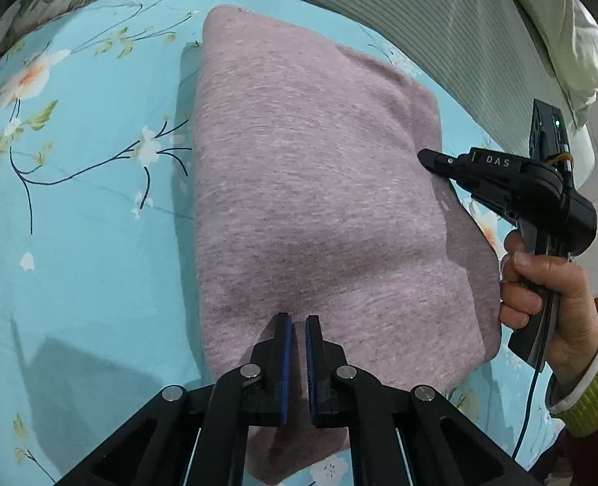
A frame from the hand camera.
the surface at [280, 100] z-depth: 0.131 meters
more remote of the surface at [377, 55] and the surface at [176, 285]: the surface at [377, 55]
blue floral bedsheet in frame: yes
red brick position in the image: no red brick in view
